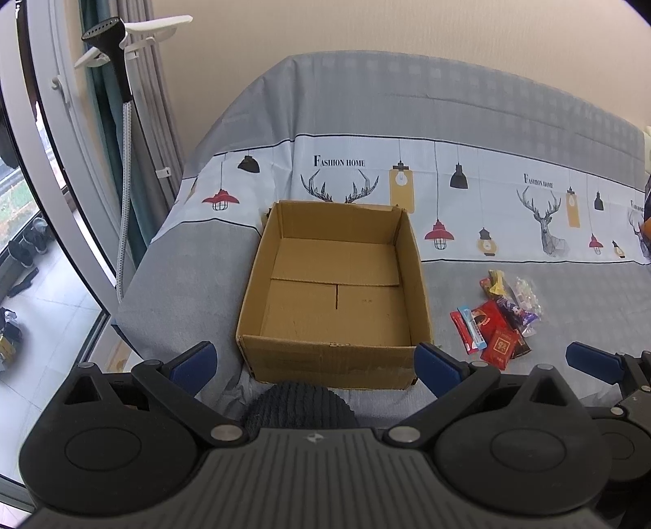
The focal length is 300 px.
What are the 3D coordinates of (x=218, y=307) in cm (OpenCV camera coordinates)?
(-15.5, 4.8, 44.7)

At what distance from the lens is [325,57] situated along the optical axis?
0.684m

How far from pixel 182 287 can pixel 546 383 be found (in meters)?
0.463

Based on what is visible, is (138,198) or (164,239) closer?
(164,239)

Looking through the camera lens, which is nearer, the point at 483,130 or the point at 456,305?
the point at 456,305

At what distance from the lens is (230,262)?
512 millimetres

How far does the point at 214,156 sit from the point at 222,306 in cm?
50.0

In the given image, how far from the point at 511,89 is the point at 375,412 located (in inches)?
36.86

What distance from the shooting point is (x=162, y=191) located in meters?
0.884

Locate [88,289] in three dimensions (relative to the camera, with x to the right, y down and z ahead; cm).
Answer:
(-83.2, 4.7, 86.1)

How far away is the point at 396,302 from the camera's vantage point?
1.913 ft

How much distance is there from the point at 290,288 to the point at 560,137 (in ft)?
3.146

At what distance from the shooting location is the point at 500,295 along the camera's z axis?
585mm

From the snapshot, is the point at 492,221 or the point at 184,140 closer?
the point at 492,221

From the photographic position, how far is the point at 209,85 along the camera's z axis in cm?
86.5

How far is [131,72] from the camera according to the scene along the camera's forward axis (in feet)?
1.847

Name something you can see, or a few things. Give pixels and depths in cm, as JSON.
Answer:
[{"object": "open brown cardboard box", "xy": [334, 293], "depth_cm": 60.2}, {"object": "grey printed bedsheet-covered bed", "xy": [183, 285], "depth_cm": 44.1}]

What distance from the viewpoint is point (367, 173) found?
71.6 cm
